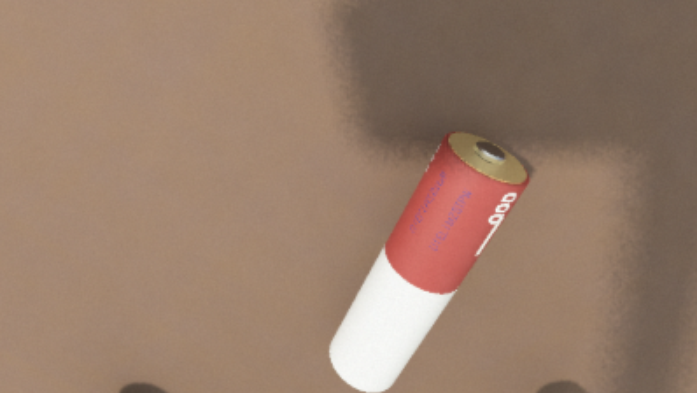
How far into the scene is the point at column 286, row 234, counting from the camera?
97 mm
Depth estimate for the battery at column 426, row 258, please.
84 mm
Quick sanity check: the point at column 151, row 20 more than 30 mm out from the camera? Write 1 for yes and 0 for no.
1
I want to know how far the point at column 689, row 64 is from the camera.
82 mm
